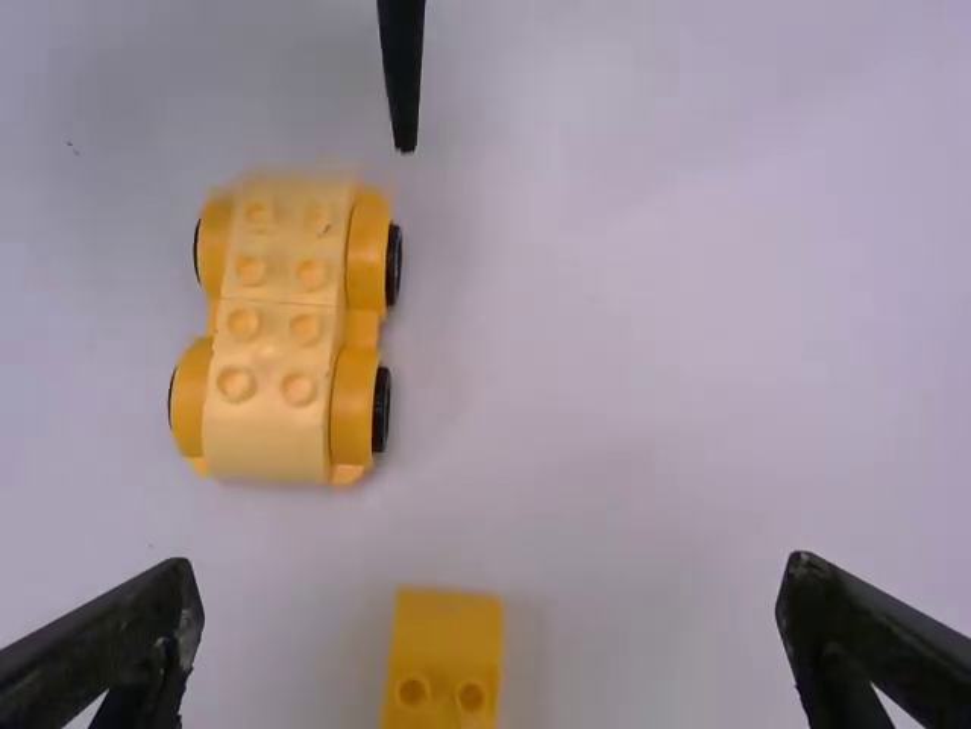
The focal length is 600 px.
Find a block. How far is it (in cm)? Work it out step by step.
Position in the image: (442, 653)
Edges: (389, 656), (501, 668)
Size in the image = √((501 − 389)² + (668 − 656)²) = 113 px
Actual size ≈ 3.1 cm
Distance from the camera = focal length × actual size ÷ size in the image = 600 × 3.1 ÷ 113 = 16.5 cm
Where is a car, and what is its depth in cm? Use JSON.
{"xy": [275, 325], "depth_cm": 16.1}
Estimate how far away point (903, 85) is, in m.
0.26
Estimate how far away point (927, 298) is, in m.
0.23
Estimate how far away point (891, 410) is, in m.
0.22
